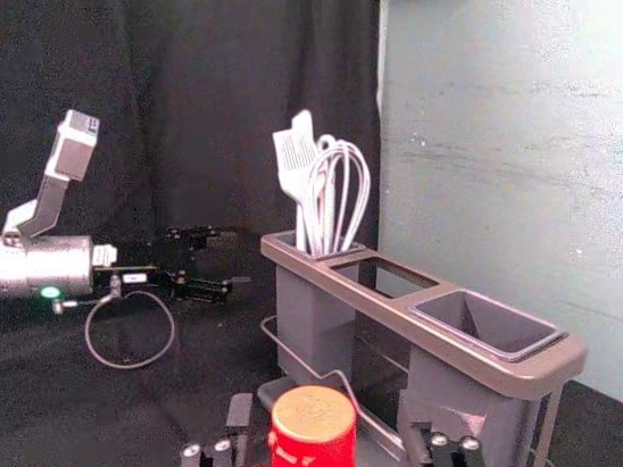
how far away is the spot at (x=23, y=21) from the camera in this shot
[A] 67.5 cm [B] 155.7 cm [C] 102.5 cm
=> A
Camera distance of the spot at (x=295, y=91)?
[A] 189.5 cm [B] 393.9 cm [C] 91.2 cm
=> C
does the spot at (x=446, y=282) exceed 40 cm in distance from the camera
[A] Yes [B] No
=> B
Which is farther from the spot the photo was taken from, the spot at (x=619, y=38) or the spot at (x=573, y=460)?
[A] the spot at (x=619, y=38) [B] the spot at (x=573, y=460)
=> A
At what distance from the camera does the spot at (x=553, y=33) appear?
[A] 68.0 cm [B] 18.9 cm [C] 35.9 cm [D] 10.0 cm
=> A
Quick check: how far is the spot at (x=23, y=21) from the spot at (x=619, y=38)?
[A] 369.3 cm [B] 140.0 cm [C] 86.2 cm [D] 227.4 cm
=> C
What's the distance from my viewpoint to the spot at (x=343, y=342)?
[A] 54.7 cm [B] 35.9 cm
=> B
